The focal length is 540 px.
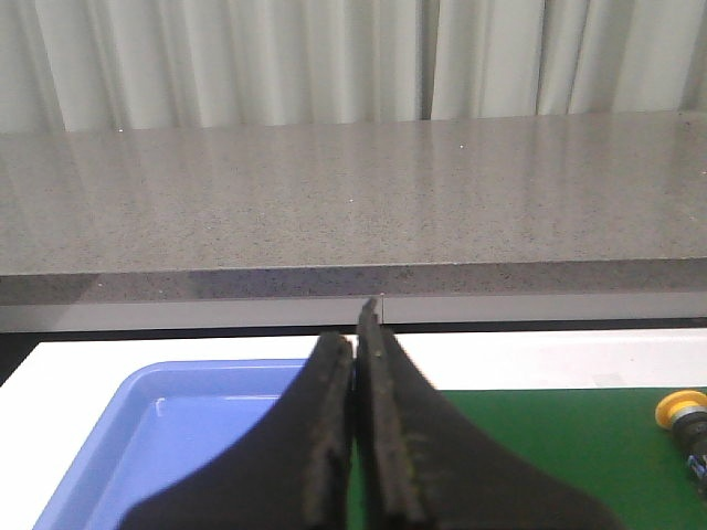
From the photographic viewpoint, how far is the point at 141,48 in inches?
42.39

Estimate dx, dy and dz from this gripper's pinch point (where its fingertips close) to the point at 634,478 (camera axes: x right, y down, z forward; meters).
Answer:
(0.190, 0.126, 0.255)

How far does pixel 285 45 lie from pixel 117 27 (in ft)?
1.031

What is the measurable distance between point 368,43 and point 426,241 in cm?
61.8

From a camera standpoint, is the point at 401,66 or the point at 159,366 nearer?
the point at 159,366

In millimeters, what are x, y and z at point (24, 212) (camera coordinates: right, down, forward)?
(-453, -42, 757)

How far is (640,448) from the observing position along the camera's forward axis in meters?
0.393

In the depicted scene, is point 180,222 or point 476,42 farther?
point 476,42

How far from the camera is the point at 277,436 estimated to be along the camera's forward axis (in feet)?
0.235

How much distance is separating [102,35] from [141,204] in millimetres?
500

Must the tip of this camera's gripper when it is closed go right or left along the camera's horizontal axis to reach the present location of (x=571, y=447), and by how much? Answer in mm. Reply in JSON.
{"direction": "right", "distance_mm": 156}

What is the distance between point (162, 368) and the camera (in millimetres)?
541

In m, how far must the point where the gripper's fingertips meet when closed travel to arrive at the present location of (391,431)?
0.044

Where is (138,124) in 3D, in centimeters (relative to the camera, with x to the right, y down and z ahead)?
(-44.4, -24.4, 112.8)

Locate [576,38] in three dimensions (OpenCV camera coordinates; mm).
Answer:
(435, -402, 1078)

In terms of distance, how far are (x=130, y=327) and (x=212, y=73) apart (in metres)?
0.650

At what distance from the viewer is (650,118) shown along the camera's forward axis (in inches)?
42.27

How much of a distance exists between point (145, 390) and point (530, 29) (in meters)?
0.946

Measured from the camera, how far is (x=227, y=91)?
3.740ft

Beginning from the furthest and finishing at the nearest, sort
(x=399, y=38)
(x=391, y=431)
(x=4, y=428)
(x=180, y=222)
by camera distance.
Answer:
(x=399, y=38), (x=180, y=222), (x=4, y=428), (x=391, y=431)

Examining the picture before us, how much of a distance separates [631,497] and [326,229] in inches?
16.68

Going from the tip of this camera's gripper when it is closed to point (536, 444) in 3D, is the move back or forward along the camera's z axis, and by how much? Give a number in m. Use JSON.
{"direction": "forward", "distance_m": 0.282}

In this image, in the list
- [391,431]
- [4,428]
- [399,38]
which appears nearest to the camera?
[391,431]

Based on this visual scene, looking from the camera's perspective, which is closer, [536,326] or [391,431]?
[391,431]

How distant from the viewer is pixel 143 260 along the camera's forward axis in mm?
617

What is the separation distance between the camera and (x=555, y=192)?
2.459 ft

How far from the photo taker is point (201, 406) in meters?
0.532
